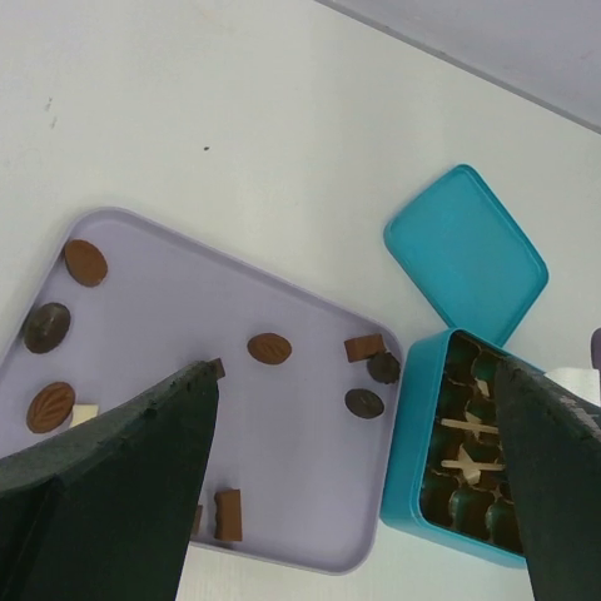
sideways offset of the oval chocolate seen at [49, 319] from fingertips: left by 206 mm
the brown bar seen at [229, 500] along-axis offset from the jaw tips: 57 mm
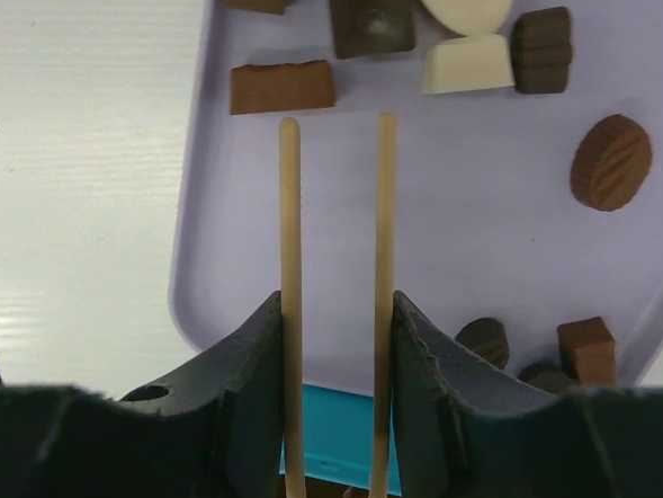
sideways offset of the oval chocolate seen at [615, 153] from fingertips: right by 101 mm
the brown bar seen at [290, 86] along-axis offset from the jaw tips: 61 mm
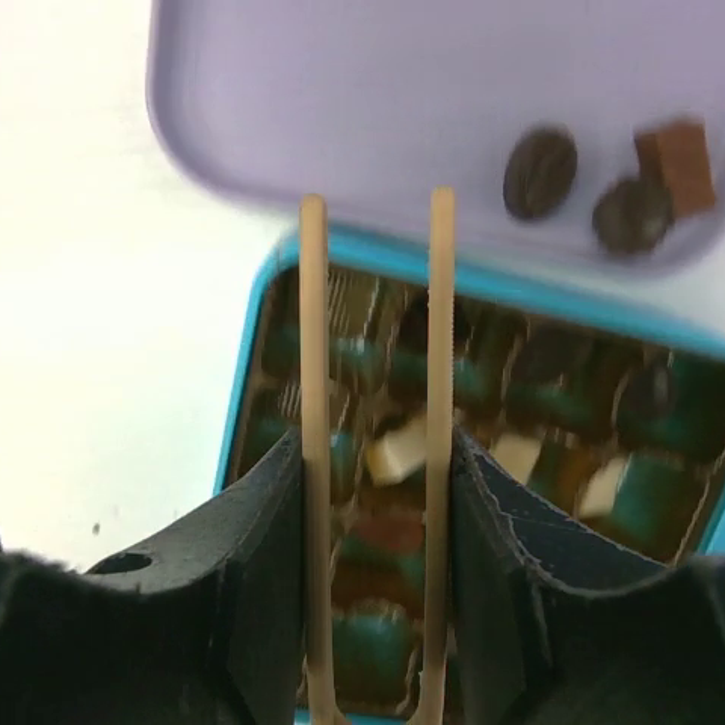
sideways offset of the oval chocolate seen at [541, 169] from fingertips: right by 58 mm
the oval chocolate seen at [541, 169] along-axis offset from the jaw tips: 122 mm
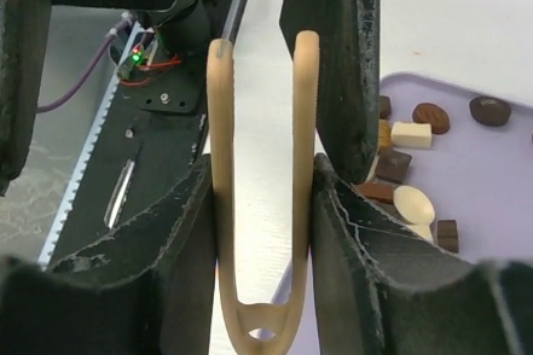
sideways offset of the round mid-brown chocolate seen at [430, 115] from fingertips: right by 152 mm
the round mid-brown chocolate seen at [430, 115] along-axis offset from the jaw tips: 217 mm
